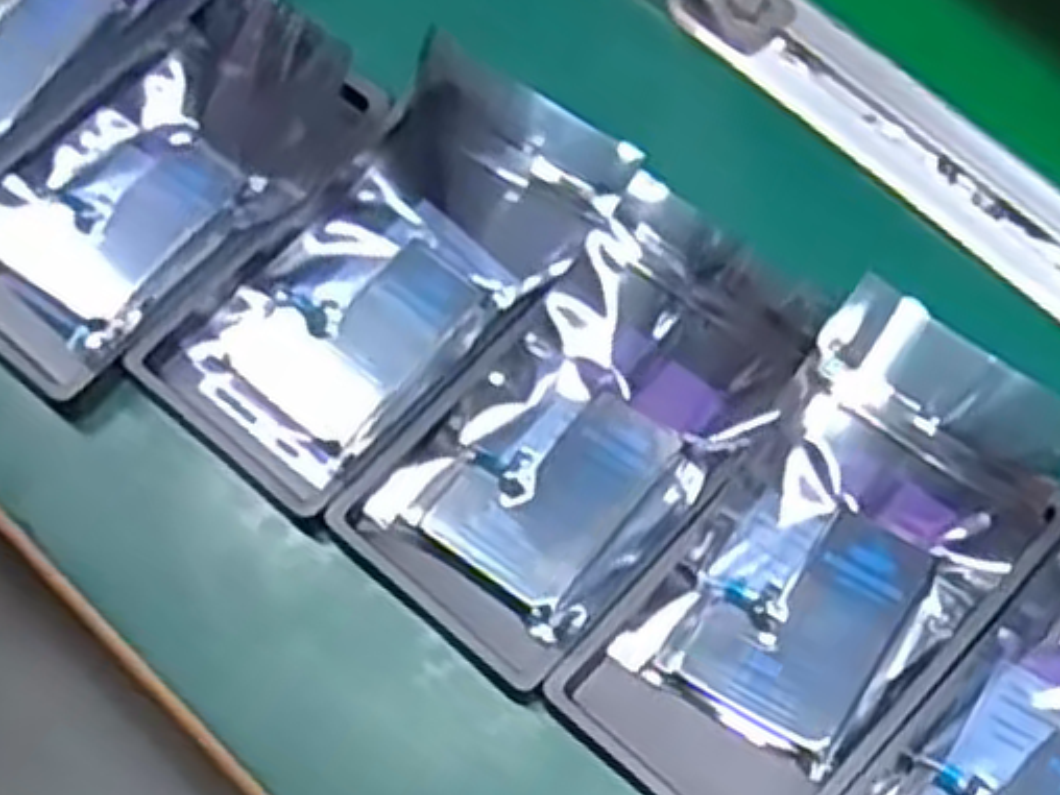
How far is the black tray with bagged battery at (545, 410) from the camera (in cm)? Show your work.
Endpoints: (750, 254), (419, 611)
Real span ≈ 15.9 cm
Span in pixels = √((750 - 419)² + (611 - 254)²) = 487 px
Focal length ≈ 1440 px
Distance = focal length × real span / span in pixels = 1440 × 15.9 / 487 = 47.0 cm
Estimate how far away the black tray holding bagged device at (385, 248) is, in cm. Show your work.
Endpoints: (549, 99), (223, 454)
Real span ≈ 16.5 cm
Span in pixels = √((549 - 223)² + (454 - 99)²) = 482 px
Distance = focal length × real span / span in pixels = 1440 × 16.5 / 482 = 49.3 cm
